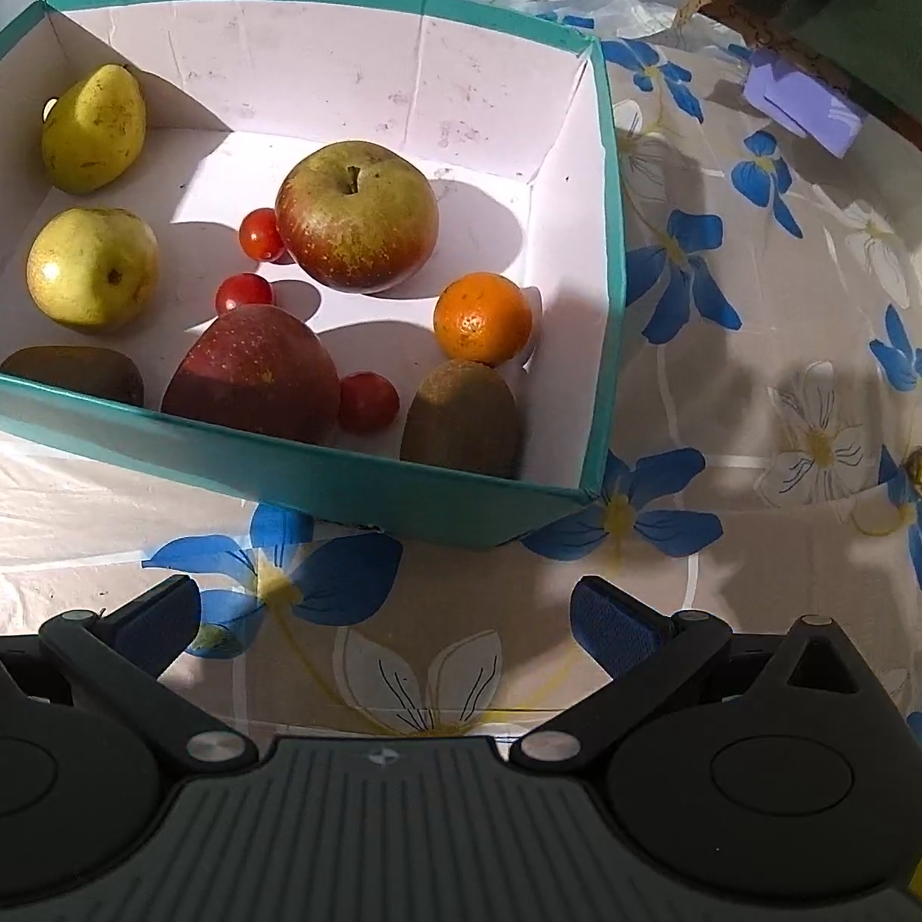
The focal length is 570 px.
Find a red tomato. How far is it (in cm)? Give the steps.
Pixel: (369, 408)
Endpoints: (368, 372), (368, 433)
Size in pixels = 433 - 372 = 61 px
Actual size: about 2.5 cm
Distance from the camera = focal length * actual size / size in pixels = 570 * 2.5 / 61 = 23.4 cm
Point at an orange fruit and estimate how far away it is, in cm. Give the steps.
Pixel: (483, 316)
Endpoints: (434, 309), (531, 326)
Size in pixels = sqrt((531 - 434)^2 + (326 - 309)^2) = 98 px
Actual size: about 4.2 cm
Distance from the camera = focal length * actual size / size in pixels = 570 * 4.2 / 98 = 24.4 cm
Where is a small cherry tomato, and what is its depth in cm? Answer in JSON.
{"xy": [246, 288], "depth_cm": 23.7}
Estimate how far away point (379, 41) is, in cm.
21.9
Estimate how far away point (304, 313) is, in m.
0.259
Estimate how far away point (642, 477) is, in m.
0.243
